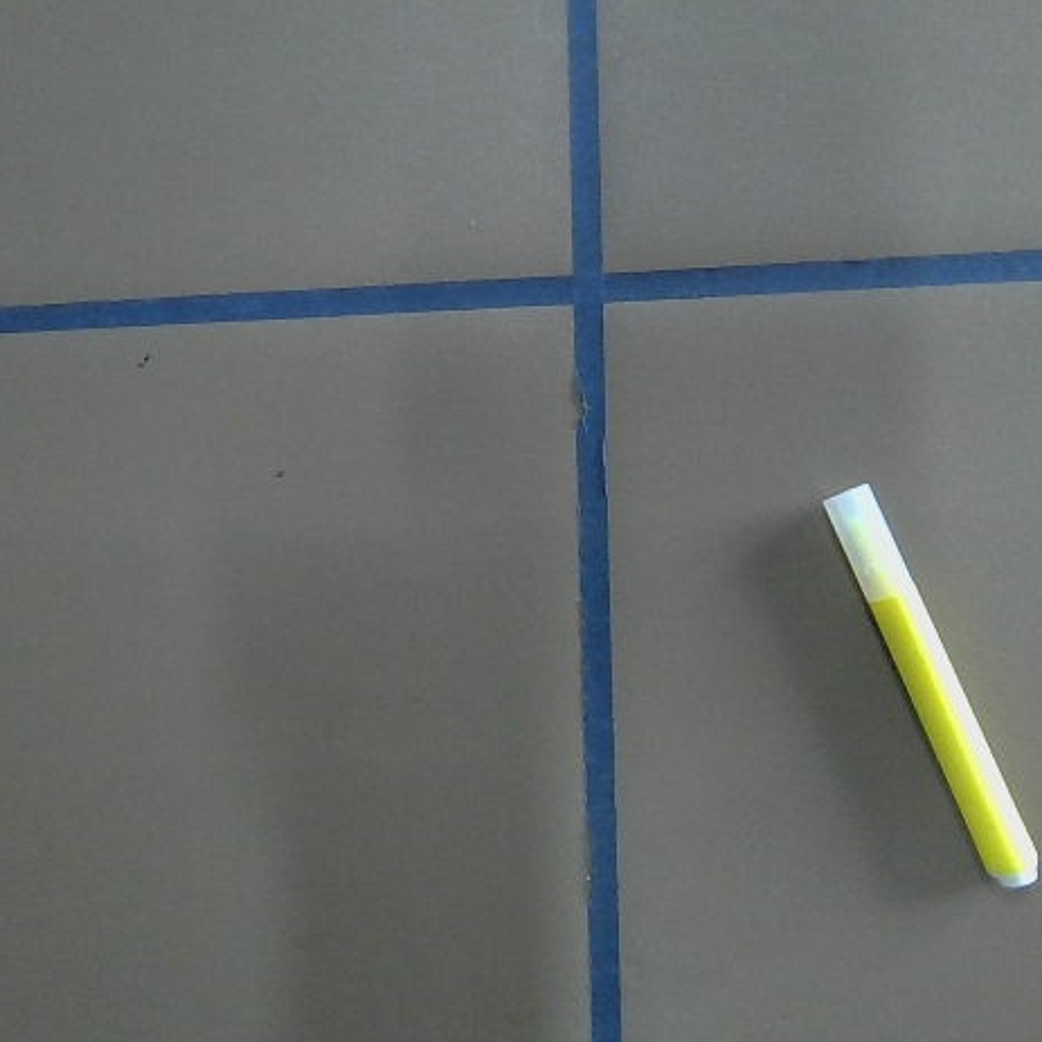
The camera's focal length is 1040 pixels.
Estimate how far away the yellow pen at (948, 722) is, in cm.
32.1
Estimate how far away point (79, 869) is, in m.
0.36
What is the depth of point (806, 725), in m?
0.34
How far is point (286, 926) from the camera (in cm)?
35.6
